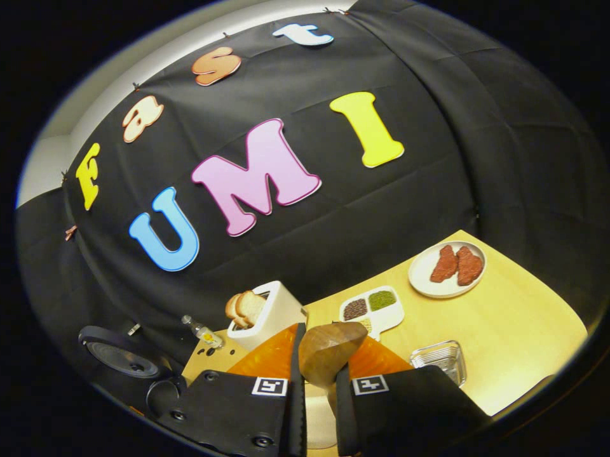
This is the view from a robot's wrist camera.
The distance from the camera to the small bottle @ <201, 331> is 57.0 centimetres.
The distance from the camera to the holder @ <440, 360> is 18.1 centimetres.
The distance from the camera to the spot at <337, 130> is 59.1 centimetres.
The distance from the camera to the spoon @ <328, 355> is 7.3 centimetres.
